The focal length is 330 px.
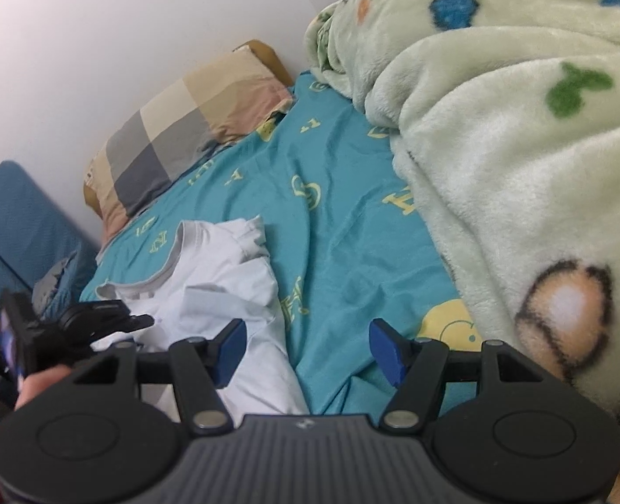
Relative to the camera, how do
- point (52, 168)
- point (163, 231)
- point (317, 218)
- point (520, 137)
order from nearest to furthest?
point (520, 137) < point (317, 218) < point (163, 231) < point (52, 168)

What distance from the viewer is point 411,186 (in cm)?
26.9

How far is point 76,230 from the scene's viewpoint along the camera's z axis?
112.0 cm

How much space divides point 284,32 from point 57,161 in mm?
1028

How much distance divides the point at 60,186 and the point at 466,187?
140.7 cm

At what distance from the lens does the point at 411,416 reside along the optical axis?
59mm

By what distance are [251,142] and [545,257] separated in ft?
2.270

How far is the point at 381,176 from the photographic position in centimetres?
40.2

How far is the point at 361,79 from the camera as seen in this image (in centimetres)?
34.7

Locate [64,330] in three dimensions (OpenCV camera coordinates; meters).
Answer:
(-0.249, 0.081, 0.256)

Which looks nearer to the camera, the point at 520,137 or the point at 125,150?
the point at 520,137

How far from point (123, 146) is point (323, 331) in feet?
3.033

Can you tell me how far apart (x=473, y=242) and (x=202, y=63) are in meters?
1.175

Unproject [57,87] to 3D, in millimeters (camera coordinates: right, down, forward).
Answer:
(-944, -612, 826)

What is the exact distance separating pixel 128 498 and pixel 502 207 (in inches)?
6.81

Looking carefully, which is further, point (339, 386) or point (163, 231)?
point (163, 231)

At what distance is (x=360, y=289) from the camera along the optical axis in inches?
12.06

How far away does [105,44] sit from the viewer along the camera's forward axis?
2.712ft

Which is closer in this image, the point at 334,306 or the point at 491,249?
the point at 491,249

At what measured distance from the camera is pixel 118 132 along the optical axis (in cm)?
88.8

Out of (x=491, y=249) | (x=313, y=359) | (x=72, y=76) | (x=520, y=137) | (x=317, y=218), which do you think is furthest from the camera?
(x=72, y=76)

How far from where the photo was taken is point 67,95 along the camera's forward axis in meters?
0.858

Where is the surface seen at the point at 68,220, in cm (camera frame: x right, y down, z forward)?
(-101.6, -13.0, 109.7)
